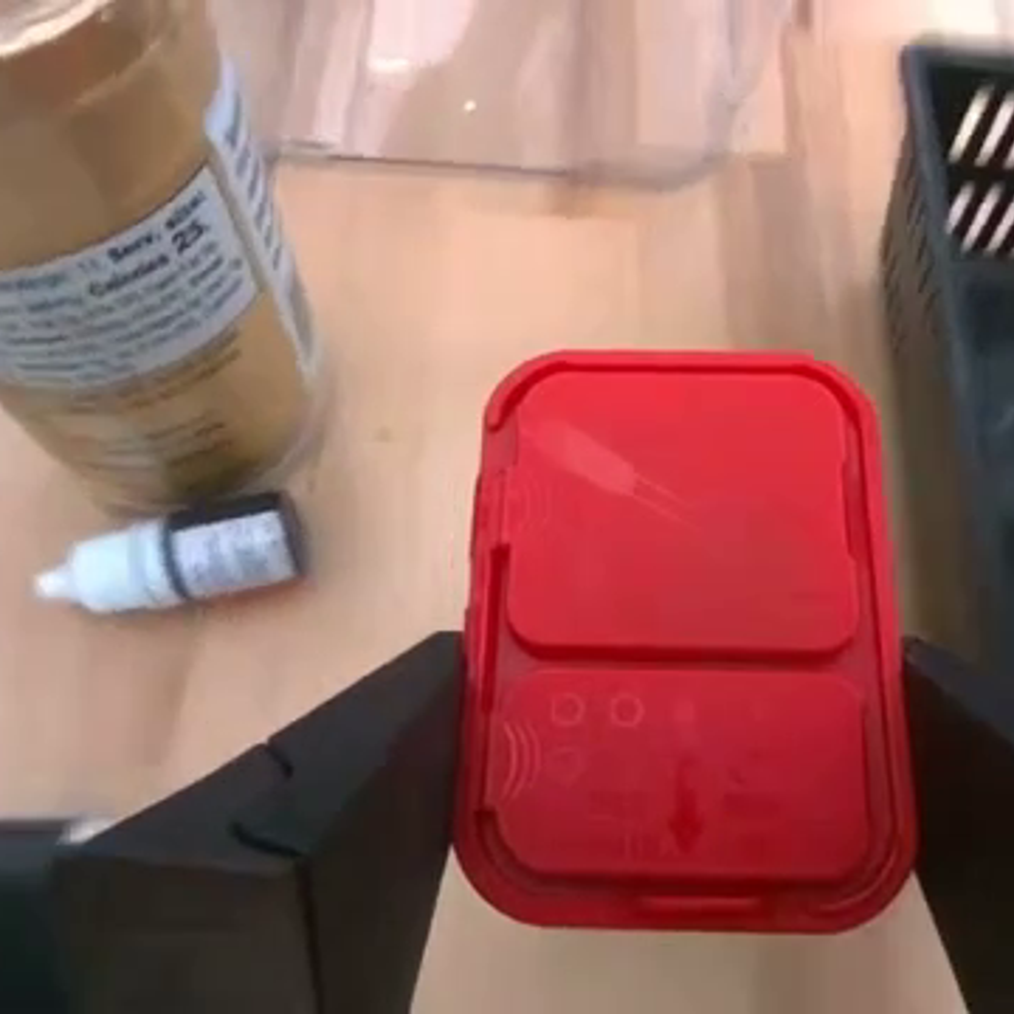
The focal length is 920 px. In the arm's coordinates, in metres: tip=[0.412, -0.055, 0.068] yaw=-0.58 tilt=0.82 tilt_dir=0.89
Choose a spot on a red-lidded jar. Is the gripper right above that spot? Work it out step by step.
Red-lidded jar: at (683, 649)
Spot straight below the gripper: (693, 667)
Error right in the image ≈ -0.004 m
Error up in the image ≈ -0.003 m
Image right, in the arm's axes = (cos(yaw), sin(yaw)) = (cos(-0.58), sin(-0.58)) = (0.836, -0.548)
Image up, in the arm's axes = (-sin(yaw), cos(yaw)) = (0.548, 0.836)
Move = error right · image right + error up · image up = -0.004 · (0.836, -0.548) + (-0.003) · (0.548, 0.836) = (-0.005, 0.000) m
Goal = tip + move = (0.412, -0.055) + (-0.005, 0.000) = (0.407, -0.055) m
Distance to move = √((-0.005)² + 0.000²) = 0.005 m
Lined up (within 0.02 m)? 0.005 < 0.02, so yes
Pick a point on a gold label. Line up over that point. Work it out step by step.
Gold label: at (80, 257)
Spot straight below the gripper: (693, 667)
Error right in the image ≈ -0.079 m
Error up in the image ≈ 0.048 m
Image right, in the arm's axes = (cos(yaw), sin(yaw)) = (cos(-0.58), sin(-0.58)) = (0.836, -0.548)
Image up, in the arm's axes = (-sin(yaw), cos(yaw)) = (0.548, 0.836)
Move = error right · image right + error up · image up = -0.079 · (0.836, -0.548) + 0.048 · (0.548, 0.836) = (-0.040, 0.083) m
Goal = tip + move = (0.412, -0.055) + (-0.040, 0.083) = (0.372, 0.028) m
Distance to move = √((-0.040)² + 0.083²) = 0.092 m
Already lined up (within 0.02 m)? 0.092 ≥ 0.02, so no
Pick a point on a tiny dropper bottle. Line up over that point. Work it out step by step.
Tiny dropper bottle: at (176, 550)
Spot straight below the gripper: (693, 667)
Error right in the image ≈ -0.085 m
Error up in the image ≈ 0.036 m
Image right, in the arm's axes = (cos(yaw), sin(yaw)) = (cos(-0.58), sin(-0.58)) = (0.836, -0.548)
Image up, in the arm's axes = (-sin(yaw), cos(yaw)) = (0.548, 0.836)
Move = error right · image right + error up · image up = -0.085 · (0.836, -0.548) + 0.036 · (0.548, 0.836) = (-0.051, 0.077) m
Goal = tip + move = (0.412, -0.055) + (-0.051, 0.077) = (0.361, 0.022) m
Distance to move = √((-0.051)² + 0.077²) = 0.092 m
Already lined up (within 0.02 m)? 0.092 ≥ 0.02, so no
